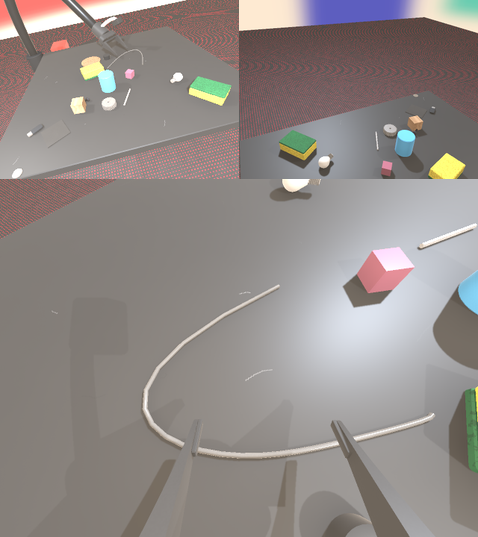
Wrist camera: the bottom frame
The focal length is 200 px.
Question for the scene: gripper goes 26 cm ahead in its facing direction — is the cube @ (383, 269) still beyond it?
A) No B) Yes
A)
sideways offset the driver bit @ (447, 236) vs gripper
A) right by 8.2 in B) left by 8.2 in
A)
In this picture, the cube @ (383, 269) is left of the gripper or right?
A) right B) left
A)
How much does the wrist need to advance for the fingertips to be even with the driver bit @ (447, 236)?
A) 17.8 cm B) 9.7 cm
A)
